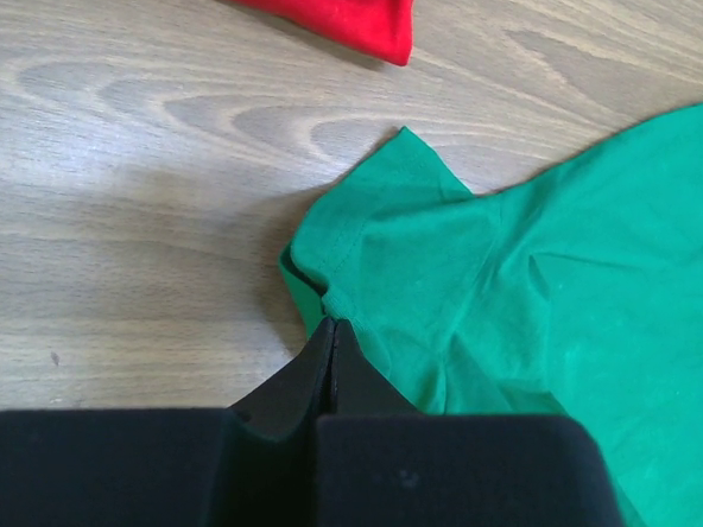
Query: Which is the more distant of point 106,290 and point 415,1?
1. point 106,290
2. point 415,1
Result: 2. point 415,1
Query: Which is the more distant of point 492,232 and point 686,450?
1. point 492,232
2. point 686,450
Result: 2. point 686,450
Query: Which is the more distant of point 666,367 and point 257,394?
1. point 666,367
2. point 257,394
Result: 1. point 666,367
